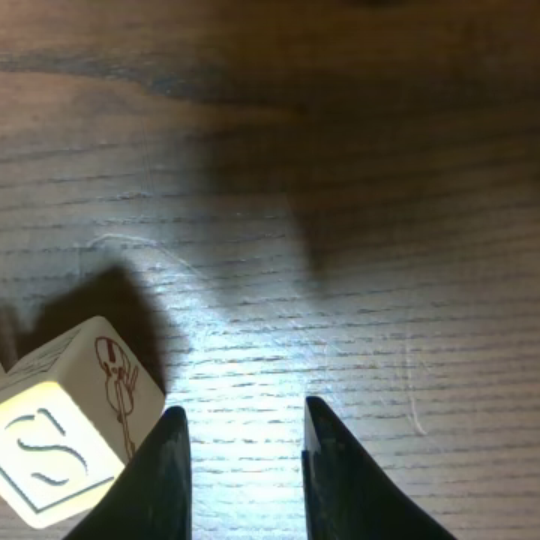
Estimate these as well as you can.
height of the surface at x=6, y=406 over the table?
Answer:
2.9 centimeters
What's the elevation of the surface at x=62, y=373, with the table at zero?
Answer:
2.5 centimeters
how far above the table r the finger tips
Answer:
3.1 centimeters
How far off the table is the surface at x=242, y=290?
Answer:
0.0 centimeters
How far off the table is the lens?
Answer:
10.9 centimeters
